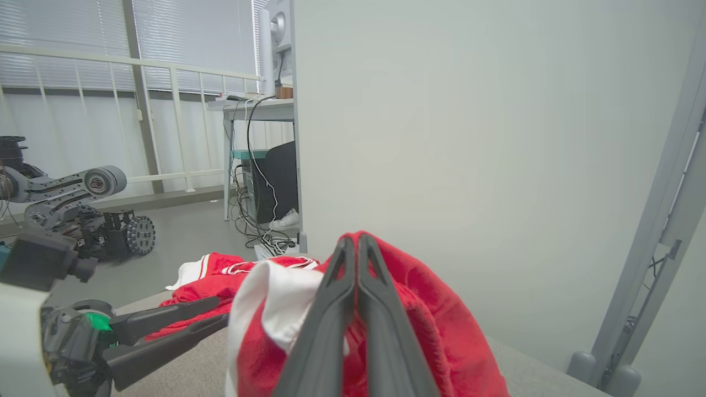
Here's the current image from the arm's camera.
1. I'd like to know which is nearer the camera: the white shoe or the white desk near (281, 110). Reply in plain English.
It's the white desk.
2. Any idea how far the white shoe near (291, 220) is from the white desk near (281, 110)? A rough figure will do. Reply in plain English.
I'd say 845 mm.
